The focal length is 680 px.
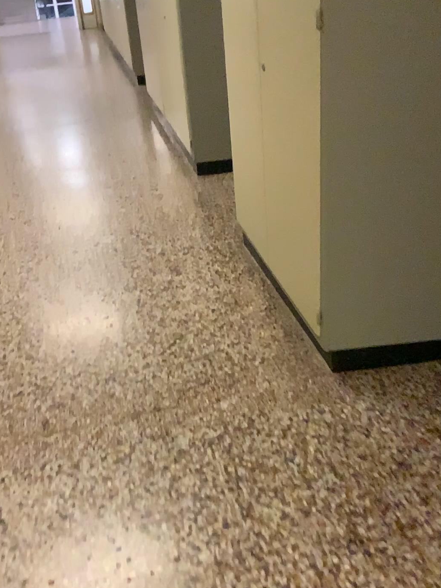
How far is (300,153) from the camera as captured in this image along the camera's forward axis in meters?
2.27

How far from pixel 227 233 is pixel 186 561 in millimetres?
2208

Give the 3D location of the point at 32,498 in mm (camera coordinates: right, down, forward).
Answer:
(-554, 604, 1971)

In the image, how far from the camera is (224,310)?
2.89 meters

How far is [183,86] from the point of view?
4.41 meters

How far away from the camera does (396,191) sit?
2.10 m

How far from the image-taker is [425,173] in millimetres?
2076

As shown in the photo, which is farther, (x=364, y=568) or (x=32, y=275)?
(x=32, y=275)

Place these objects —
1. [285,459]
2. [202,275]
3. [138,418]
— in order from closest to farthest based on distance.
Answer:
[285,459] → [138,418] → [202,275]

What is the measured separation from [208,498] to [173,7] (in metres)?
3.48

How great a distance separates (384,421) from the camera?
84.3 inches

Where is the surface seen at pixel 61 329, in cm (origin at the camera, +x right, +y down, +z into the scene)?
(-68, 15, 288)

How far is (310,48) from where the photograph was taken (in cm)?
204

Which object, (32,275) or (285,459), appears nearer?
(285,459)

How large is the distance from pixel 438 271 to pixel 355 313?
30cm

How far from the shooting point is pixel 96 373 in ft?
8.35

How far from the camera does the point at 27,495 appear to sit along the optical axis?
1.99 metres

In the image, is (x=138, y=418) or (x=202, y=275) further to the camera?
(x=202, y=275)

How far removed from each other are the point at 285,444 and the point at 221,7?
1.89m

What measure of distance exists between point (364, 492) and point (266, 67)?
146 cm

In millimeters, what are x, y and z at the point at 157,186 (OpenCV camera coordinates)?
(-415, -710, 4493)

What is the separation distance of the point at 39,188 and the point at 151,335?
2355 millimetres

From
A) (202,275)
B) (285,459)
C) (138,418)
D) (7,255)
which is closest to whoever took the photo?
(285,459)
